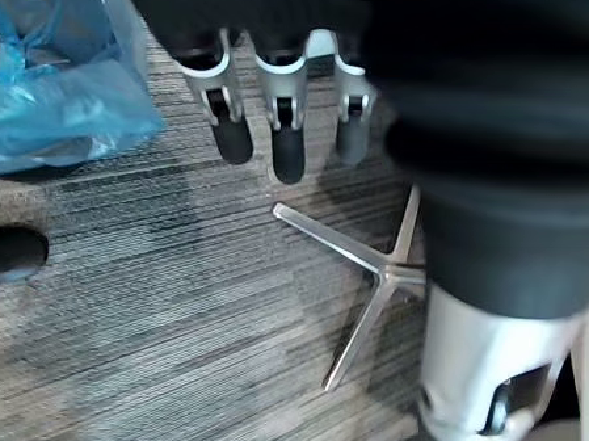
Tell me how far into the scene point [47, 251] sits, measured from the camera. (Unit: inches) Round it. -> It's 21in away.
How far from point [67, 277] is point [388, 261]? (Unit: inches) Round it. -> Straight line: 19in.
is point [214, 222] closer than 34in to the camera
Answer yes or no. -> Yes.
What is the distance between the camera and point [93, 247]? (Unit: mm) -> Close to 565mm.
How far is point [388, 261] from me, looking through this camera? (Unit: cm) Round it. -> About 68cm from the camera.
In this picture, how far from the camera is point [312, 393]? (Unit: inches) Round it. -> Somewhere near 27in.
